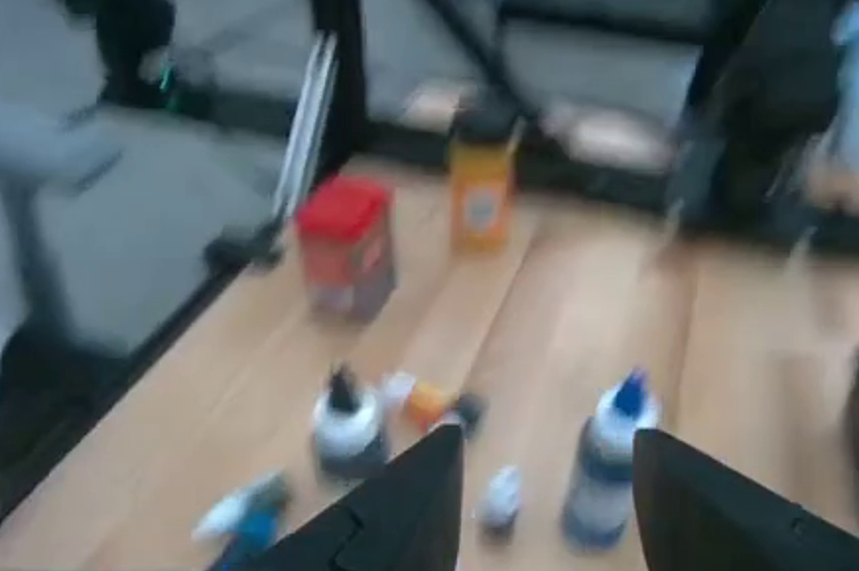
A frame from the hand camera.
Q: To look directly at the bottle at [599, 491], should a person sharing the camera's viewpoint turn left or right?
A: Right.
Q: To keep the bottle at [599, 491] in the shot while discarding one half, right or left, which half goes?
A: Left.
